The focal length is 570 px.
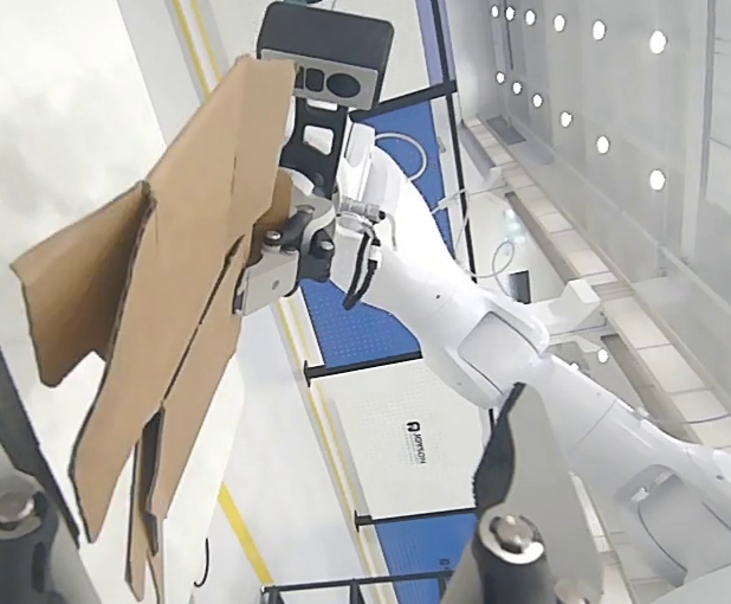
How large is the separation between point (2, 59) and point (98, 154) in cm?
11.9

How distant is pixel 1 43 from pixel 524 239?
21.289ft

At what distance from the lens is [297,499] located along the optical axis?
9.418 feet

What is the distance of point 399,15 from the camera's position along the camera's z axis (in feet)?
9.28

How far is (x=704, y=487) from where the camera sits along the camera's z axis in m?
0.56

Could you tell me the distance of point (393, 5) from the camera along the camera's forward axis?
9.221 ft

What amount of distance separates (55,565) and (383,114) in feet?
10.08

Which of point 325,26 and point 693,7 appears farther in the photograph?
point 693,7

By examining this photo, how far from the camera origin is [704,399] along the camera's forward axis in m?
5.19

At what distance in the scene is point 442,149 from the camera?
3.12 m

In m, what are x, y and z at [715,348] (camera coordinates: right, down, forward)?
(2.940, 0.405, 5.161)

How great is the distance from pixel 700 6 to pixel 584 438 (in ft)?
16.97

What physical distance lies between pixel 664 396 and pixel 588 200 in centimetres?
224.2

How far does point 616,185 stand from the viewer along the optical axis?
6.17 meters

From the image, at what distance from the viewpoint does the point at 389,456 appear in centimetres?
391.4

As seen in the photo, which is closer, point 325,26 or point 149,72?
point 325,26

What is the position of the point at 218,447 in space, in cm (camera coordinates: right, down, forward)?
(-17.5, 17.2, 65.0)

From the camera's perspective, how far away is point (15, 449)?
0.287 feet

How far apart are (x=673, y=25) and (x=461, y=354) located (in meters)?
5.45

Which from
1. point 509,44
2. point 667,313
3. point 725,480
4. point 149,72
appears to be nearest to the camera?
point 725,480

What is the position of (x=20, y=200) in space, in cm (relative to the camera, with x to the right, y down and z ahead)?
(-23.2, -7.1, 36.3)

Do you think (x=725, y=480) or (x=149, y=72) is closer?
(x=725, y=480)

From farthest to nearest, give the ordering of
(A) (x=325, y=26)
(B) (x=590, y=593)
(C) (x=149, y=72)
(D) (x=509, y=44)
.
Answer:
(D) (x=509, y=44), (C) (x=149, y=72), (A) (x=325, y=26), (B) (x=590, y=593)
